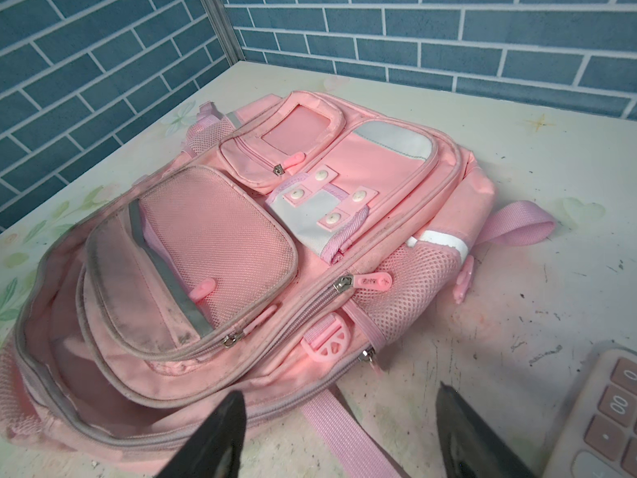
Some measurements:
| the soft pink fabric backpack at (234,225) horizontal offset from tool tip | Left 9 centimeters. |
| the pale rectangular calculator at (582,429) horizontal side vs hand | Right. |
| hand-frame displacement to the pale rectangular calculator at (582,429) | Right 16 centimeters / down 9 centimeters / forward 4 centimeters. |
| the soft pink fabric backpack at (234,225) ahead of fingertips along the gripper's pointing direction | 18 centimeters. |
